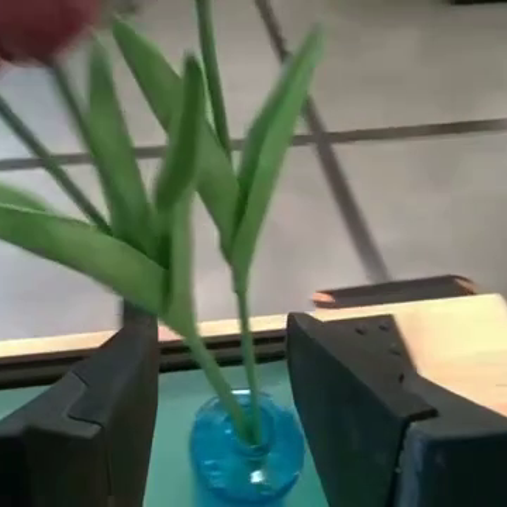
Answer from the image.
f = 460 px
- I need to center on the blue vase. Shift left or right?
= right
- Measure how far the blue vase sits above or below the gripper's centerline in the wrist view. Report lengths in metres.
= down by 0.164
